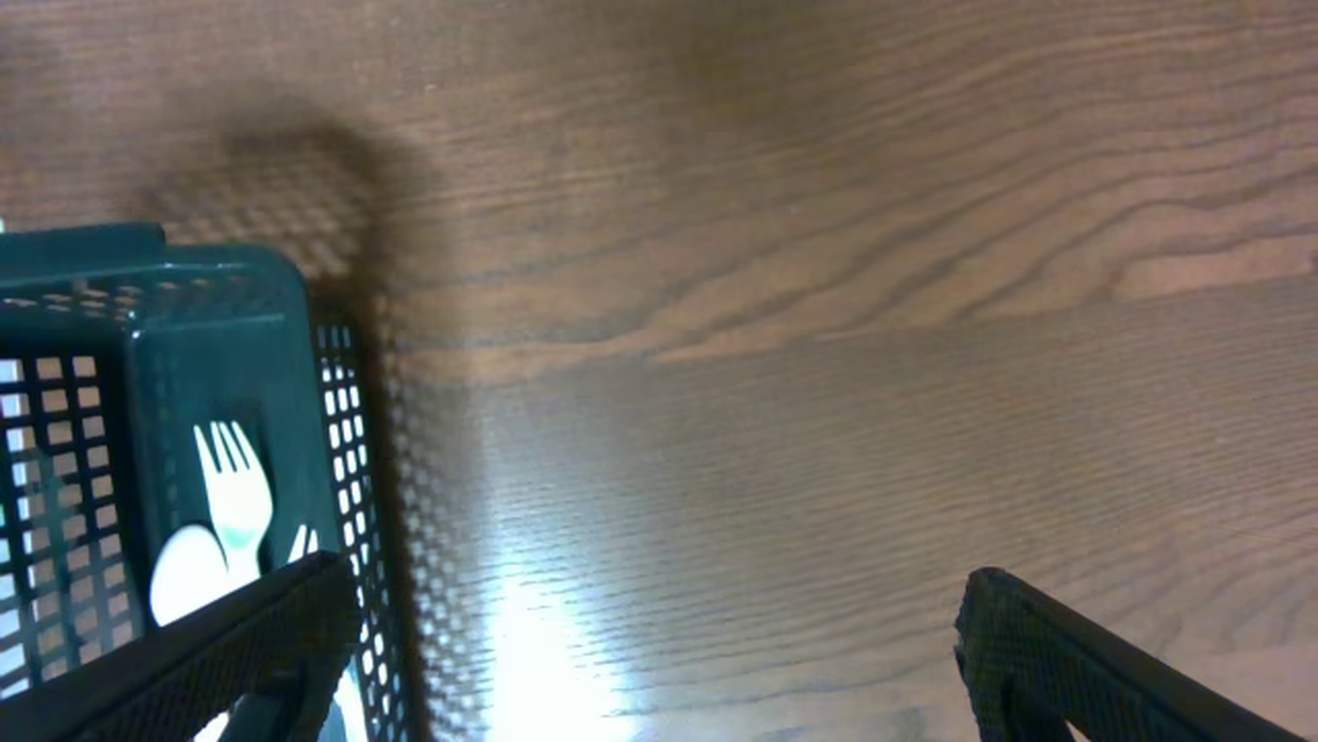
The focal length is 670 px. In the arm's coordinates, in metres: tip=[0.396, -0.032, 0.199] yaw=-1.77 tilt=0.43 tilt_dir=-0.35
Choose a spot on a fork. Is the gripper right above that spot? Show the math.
Fork: at (235, 475)
Spot straight below the gripper: (622, 445)
Gap right in the image ≈ -0.166 m
Gap up in the image ≈ -0.012 m
Image right, in the arm's axes = (cos(yaw), sin(yaw)) = (cos(-1.77), sin(-1.77)) = (-0.198, -0.980)
Image up, in the arm's axes = (-sin(yaw), cos(yaw)) = (0.980, -0.198)
Move = gap right * image right + gap up * image up = -0.166 * (-0.198, -0.980) + (-0.012) * (0.980, -0.198) = (0.021, 0.165) m
Goal = tip + move = (0.396, -0.032) + (0.021, 0.165) = (0.417, 0.133) m
Length of the move = sqrt(0.021^2 + 0.165^2) = 0.166 m
Lined up (within 0.02 m)? 0.166 >= 0.02, so no
